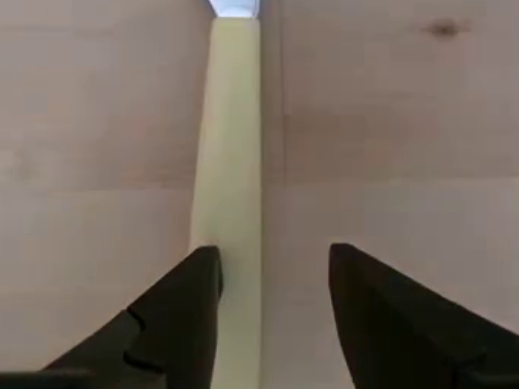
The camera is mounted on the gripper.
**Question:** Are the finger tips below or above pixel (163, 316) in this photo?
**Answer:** Above.

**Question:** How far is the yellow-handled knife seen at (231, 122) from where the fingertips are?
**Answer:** 31 millimeters.

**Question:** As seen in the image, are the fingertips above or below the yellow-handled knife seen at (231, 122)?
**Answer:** Below.

